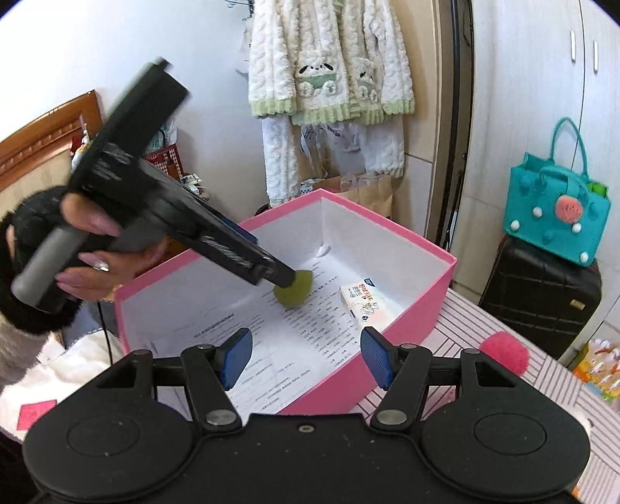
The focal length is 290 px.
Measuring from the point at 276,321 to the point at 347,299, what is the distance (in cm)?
9.1

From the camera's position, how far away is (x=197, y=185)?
3.573 ft

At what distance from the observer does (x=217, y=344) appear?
32.9cm

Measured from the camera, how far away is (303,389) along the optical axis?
279 mm

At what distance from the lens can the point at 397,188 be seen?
1.225 meters

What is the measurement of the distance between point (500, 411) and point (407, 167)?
1.238 metres

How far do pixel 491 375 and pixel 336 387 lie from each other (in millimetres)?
142

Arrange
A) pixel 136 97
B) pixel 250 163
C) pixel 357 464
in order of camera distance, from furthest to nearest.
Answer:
pixel 250 163
pixel 136 97
pixel 357 464

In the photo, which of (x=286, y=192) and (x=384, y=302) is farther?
(x=286, y=192)

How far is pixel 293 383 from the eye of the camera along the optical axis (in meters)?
0.287

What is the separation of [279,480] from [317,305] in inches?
12.95

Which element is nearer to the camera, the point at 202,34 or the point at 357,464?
the point at 357,464

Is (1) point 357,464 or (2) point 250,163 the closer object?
(1) point 357,464

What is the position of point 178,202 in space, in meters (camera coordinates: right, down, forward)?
(-0.066, -0.035, 0.138)

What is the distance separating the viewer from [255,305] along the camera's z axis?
1.224 feet

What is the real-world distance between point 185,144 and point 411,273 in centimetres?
126.8

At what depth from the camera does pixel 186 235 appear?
147 millimetres

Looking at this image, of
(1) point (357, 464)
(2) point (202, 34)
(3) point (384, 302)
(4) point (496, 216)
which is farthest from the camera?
(2) point (202, 34)

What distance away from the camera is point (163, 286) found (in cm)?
29.0

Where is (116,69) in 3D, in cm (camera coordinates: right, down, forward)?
(-79.8, -84.6, 80.4)

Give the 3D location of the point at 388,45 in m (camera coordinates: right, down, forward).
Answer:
(0.275, -0.744, 0.719)

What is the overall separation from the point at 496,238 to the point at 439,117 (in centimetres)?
49.0

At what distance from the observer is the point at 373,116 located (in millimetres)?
872
